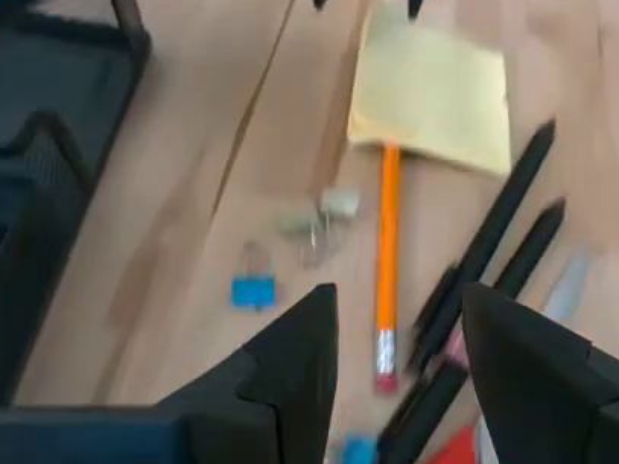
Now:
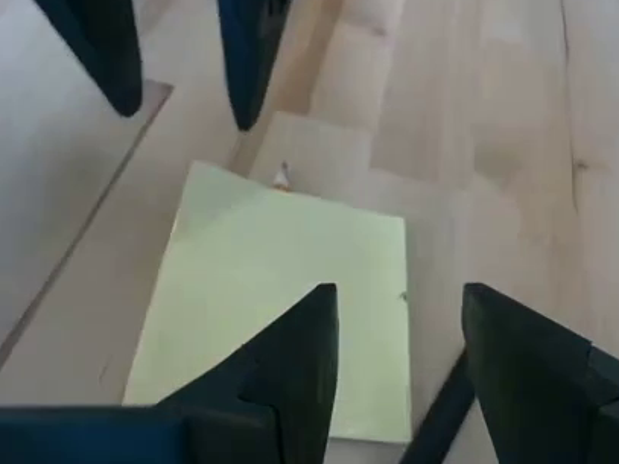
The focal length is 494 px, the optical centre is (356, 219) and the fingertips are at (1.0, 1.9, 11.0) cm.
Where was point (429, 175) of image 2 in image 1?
[495, 31]
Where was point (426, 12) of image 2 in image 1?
out of view
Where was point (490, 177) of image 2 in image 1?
[538, 35]
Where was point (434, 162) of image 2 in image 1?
[497, 20]
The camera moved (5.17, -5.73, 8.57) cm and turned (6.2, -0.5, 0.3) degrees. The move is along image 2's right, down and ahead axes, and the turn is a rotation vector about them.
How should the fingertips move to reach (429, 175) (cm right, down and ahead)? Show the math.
Match in image 1: (495, 31)
Lens distortion: small
Corrected for the turn = (495, 31) rotated by (-6.2, 0.5, -0.3) degrees = (494, 89)
Shift in y = 89 - 175 = -86 px
Pixels from centre = 89 - 219 = -130 px
Depth = (focal length * move down - pixels from centre * move ahead) / shift = (494 * (-5.73) - (-130) * 8.57) / (-86) = (-2830.62 - (-1114.1)) / (-86) = -1716.52 / (-86) = 20.0 cm
Right of the camera = (x - centre x) * depth / focal length = (429 - 356) * 20.0 / 494 = 3.0 cm
Down from the camera = (y - centre y) * depth / focal length = (175 - 219) * 20.0 / 494 = -1.8 cm
From the fingertips = (right, down, depth) - fingertips = (3.0, -1.8, 20.0) - (1.0, 1.9, 11.0) = (2.0, -3.7, 9.0) cm
Would the fingertips close on that exact spot? no
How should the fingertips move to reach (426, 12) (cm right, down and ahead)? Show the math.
Match in image 1: out of view, so can't triangulate
Depth by eye ≈ 27.2 cm
Right of the camera = (x - centre x) * depth / focal length = (426 - 356) * 27.2 / 494 = 3.9 cm
Down from the camera = (y - centre y) * depth / focal length = (12 - 219) * 27.2 / 494 = -11.4 cm
From the fingertips = (right, down, depth) - fingertips = (3.9, -11.4, 27.2) - (1.0, 1.9, 11.0) = (2.9, -13.3, 16.2) cm
Would the fingertips close on that exact spot? no
